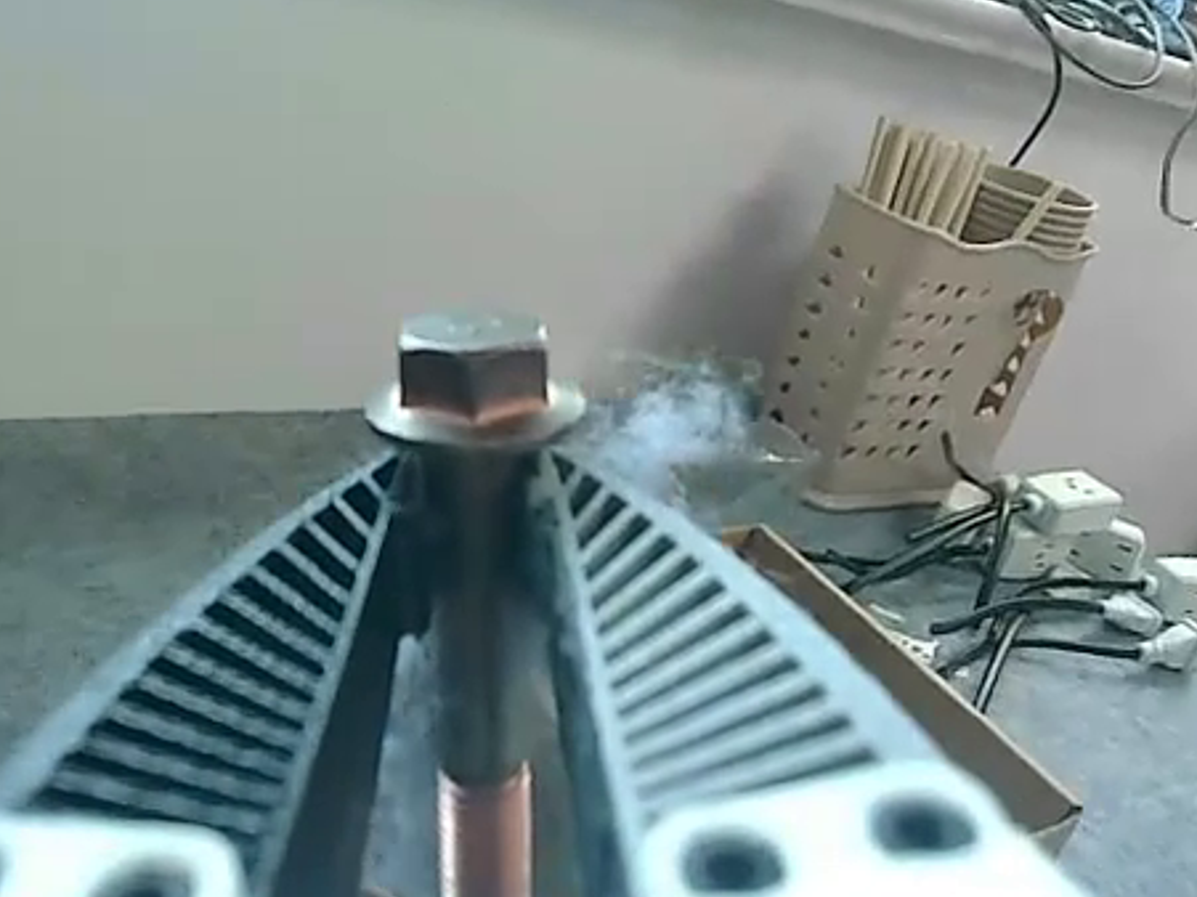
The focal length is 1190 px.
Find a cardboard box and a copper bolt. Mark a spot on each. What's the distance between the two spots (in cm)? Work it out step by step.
Cardboard box: pixel (967, 736), depth ≈ 39.6 cm
Copper bolt: pixel (484, 821), depth ≈ 12.2 cm
Gap across the image ≈ 17.9 cm
Depth gap = 39.6 - 12.2 = 27.4 cm
Distance = √(gap across the image² + depth gap²) = √(17.9² + 27.4²) = 32.7 cm
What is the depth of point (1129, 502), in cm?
101.6
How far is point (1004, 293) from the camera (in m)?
0.618
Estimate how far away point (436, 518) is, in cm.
11.7
